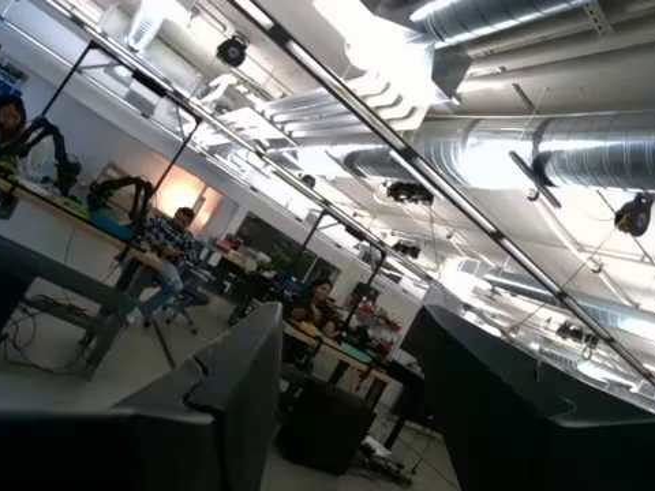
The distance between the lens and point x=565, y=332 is 18 feet.
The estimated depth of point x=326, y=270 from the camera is 17 feet.
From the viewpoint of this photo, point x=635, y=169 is 8 feet away.
